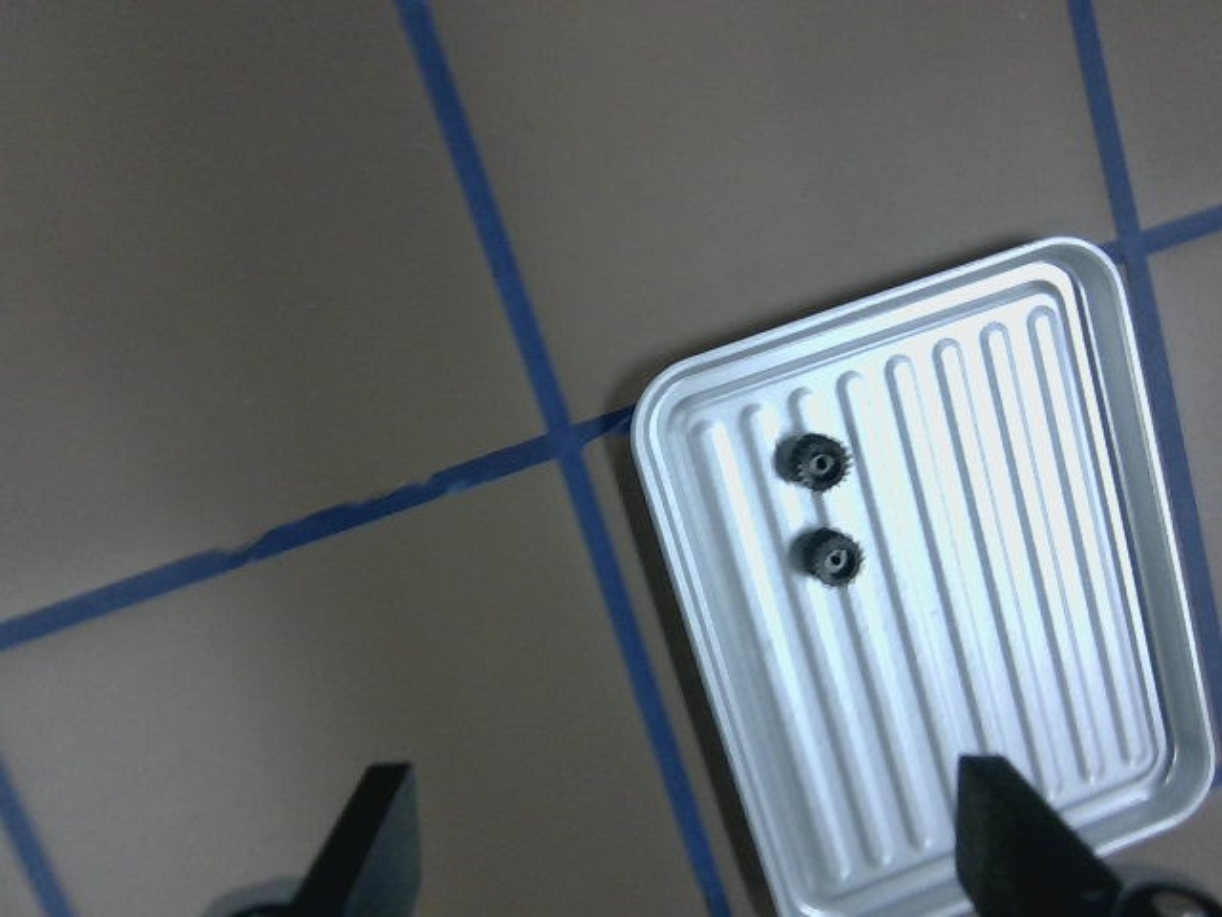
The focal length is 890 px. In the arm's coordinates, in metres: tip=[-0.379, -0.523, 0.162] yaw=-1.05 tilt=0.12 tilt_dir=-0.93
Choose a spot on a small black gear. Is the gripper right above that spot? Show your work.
Small black gear: at (812, 459)
Where the gripper would land: (596, 572)
Gap right in the image ≈ 0.081 m
Gap up in the image ≈ 0.042 m
Image right, in the arm's axes = (cos(yaw), sin(yaw)) = (cos(-1.05), sin(-1.05)) = (0.498, -0.867)
Image up, in the arm's axes = (-sin(yaw), cos(yaw)) = (0.867, 0.498)
Move = gap right * image right + gap up * image up = 0.081 * (0.498, -0.867) + 0.042 * (0.867, 0.498) = (0.077, -0.049) m
Target = tip + move = (-0.379, -0.523) + (0.077, -0.049) = (-0.302, -0.572) m
Length of the move = sqrt(0.077^2 + (-0.049)^2) = 0.091 m
Lined up (within 0.02 m)? 0.091 >= 0.02, so no
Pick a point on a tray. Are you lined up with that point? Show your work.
Tray: at (1012, 621)
Where the gripper would land: (596, 572)
Gap right in the image ≈ 0.168 m
Gap up in the image ≈ -0.027 m
Image right, in the arm's axes = (cos(yaw), sin(yaw)) = (cos(-1.05), sin(-1.05)) = (0.498, -0.867)
Image up, in the arm's axes = (-sin(yaw), cos(yaw)) = (0.867, 0.498)
Move = gap right * image right + gap up * image up = 0.168 * (0.498, -0.867) + (-0.027) * (0.867, 0.498) = (0.060, -0.159) m
Target = tip + move = (-0.379, -0.523) + (0.060, -0.159) = (-0.319, -0.682) m
Length of the move = sqrt(0.060^2 + (-0.159)^2) = 0.170 m
Lined up (within 0.02 m)? 0.170 >= 0.02, so no
